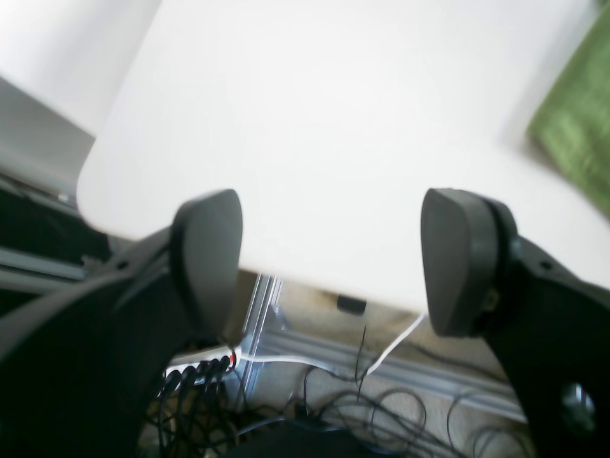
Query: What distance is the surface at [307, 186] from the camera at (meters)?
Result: Roughly 0.252 m from the viewpoint.
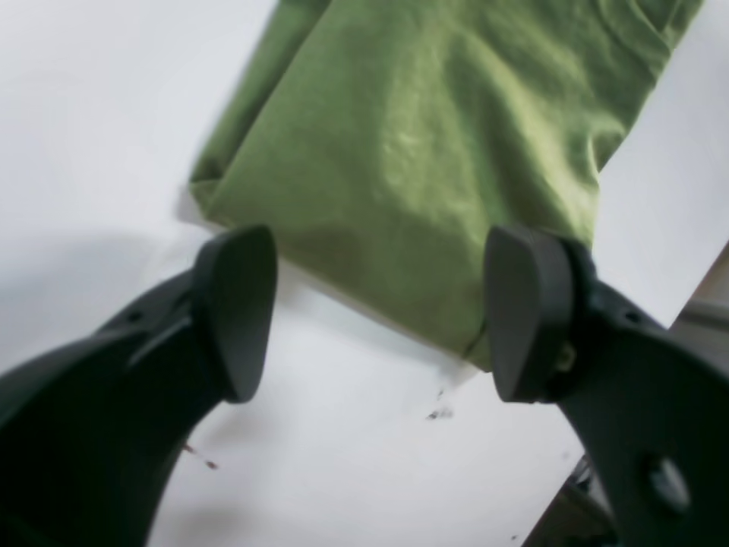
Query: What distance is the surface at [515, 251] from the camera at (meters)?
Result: Roughly 0.089 m from the viewpoint.
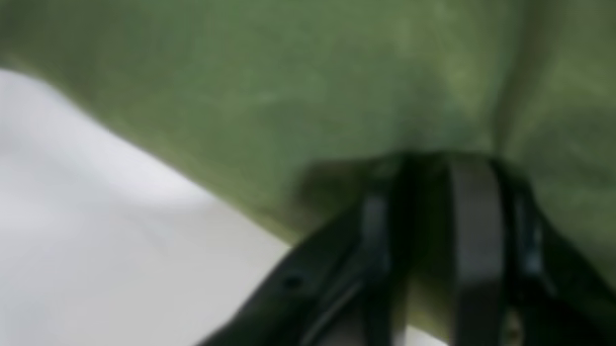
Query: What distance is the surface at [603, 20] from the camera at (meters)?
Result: Roughly 0.108 m from the viewpoint.
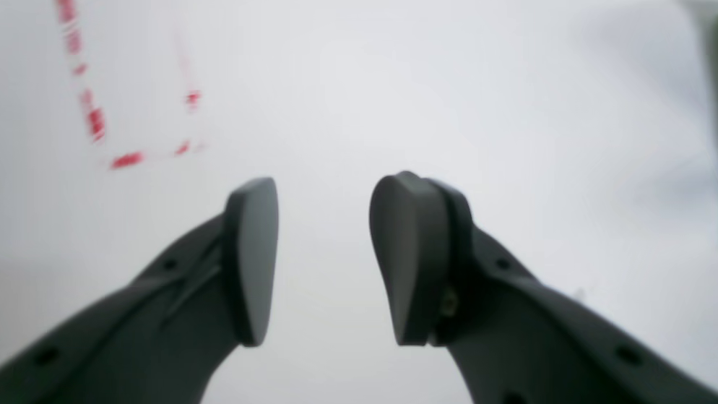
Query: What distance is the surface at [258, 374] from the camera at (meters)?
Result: Roughly 0.259 m from the viewpoint.
